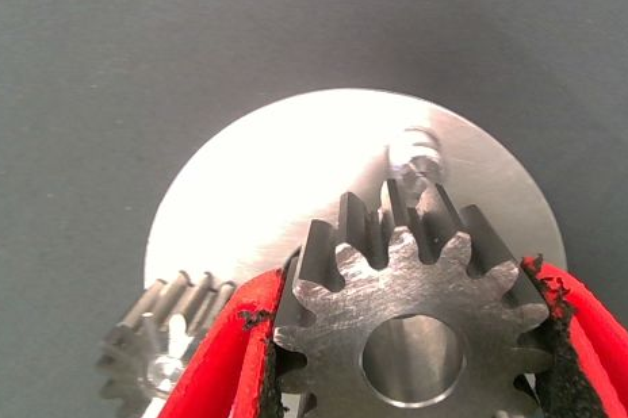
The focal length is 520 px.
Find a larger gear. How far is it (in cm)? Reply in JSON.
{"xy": [412, 310], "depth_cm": 7.3}
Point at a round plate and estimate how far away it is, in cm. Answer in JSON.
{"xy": [237, 209], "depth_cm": 16.0}
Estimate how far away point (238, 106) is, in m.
0.161
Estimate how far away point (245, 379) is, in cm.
6.8
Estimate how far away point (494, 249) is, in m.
0.077
